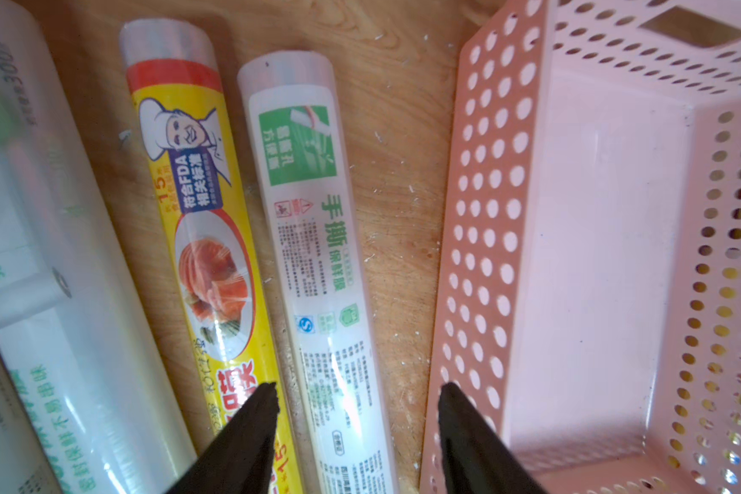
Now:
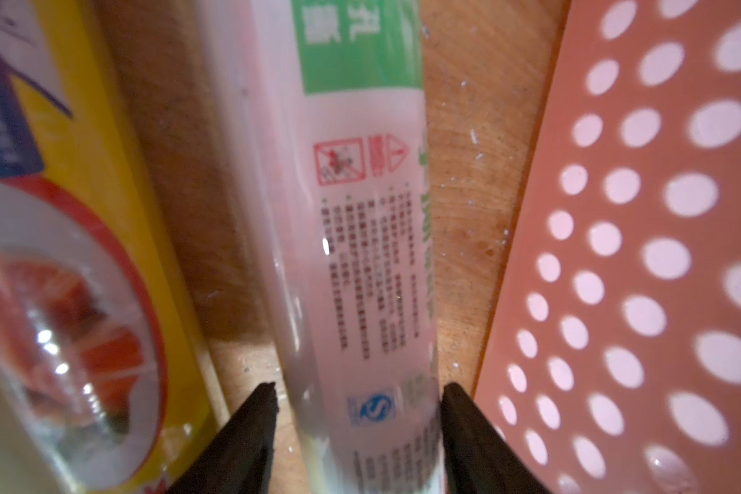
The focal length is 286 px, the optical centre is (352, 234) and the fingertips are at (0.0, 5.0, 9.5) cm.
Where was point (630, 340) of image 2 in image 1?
[485, 283]
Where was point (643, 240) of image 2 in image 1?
[483, 232]
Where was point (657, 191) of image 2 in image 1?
[485, 208]
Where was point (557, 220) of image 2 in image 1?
[457, 230]
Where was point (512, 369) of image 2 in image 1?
[447, 324]
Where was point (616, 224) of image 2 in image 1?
[475, 227]
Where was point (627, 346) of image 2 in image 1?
[485, 286]
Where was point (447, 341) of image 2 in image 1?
[409, 315]
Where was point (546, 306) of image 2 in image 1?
[457, 278]
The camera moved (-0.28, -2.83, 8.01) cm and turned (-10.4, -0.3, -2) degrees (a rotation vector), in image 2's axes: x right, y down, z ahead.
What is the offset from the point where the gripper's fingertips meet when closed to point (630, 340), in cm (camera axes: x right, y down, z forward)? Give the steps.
Match in image 1: (485, 283)
Lens distortion: small
Without the rotation = (485, 283) rotated by (10.4, 0.3, 2) degrees = (484, 235)
Disparity in x = 484 − 630 = -146 px
Pixels from centre = 484 − 352 = 132 px
Depth = (focal length × move right − pixels from centre × move ahead) ÷ disparity = (286 × (-0.28) − 132 × 8.01) ÷ (-146) = (-80.08 − 1057.32) ÷ (-146) = -1137.4 ÷ (-146) = 7.8 cm
Right of the camera ≈ 7.6 cm
Down from the camera ≈ 2.7 cm
From the fingertips = (right, down, depth) − fingertips = (7.6, 2.7, 7.8) − (0.0, 5.0, 9.5) = (7.6, -2.3, -1.7) cm
Would closing now pinch that exact spot? no
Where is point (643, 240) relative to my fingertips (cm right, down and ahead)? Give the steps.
Match in image 1: (483, 232)
Lens distortion: small
Without the rotation = (483, 232) rotated by (10.4, 0.3, 2) degrees = (488, 184)
Disparity in x = 488 − 643 = -155 px
Pixels from centre = 488 − 352 = 136 px
Depth = (focal length × move right − pixels from centre × move ahead) ÷ disparity = (286 × (-0.28) − 136 × 8.01) ÷ (-155) = (-80.08 − 1089.36) ÷ (-155) = -1169.44 ÷ (-155) = 7.5 cm
Right of the camera = (x − centre x) × depth ÷ focal length = (643 − 352) × 7.5 ÷ 286 = 7.6 cm
Down from the camera = (y − centre y) × depth ÷ focal length = (240 − 234) × 7.5 ÷ 286 = 0.2 cm
From the fingertips = (right, down, depth) − fingertips = (7.6, 0.2, 7.5) − (0.0, 5.0, 9.5) = (7.6, -4.8, -2.0) cm
Would closing now pinch that exact spot? no
